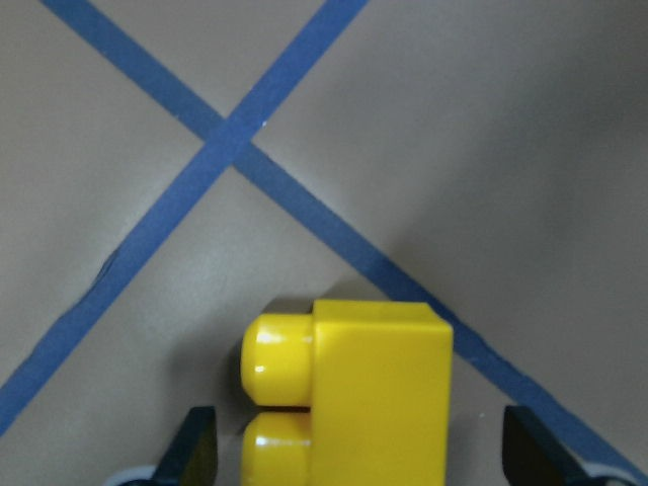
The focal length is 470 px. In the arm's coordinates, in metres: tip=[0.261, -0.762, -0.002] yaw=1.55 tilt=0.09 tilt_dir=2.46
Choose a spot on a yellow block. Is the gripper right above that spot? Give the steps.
Yellow block: pixel (365, 395)
Going straight down, the gripper lands at: (363, 413)
Gap right in the image ≈ -0.002 m
Gap up in the image ≈ 0.017 m
Image right, in the arm's axes = (cos(yaw), sin(yaw)) = (cos(1.55), sin(1.55)) = (0.021, 1.000)
Image up, in the arm's axes = (-sin(yaw), cos(yaw)) = (-1.000, 0.021)
Move = gap right × image right + gap up × image up = -0.002 × (0.021, 1.000) + 0.017 × (-1.000, 0.021) = (-0.017, -0.002) m
New position = tip + move = (0.261, -0.762) + (-0.017, -0.002) = (0.244, -0.764) m
Length of the move = √((-0.017)² + (-0.002)²) = 0.017 m
Lined up (within 0.02 m)? 0.017 < 0.02, so yes
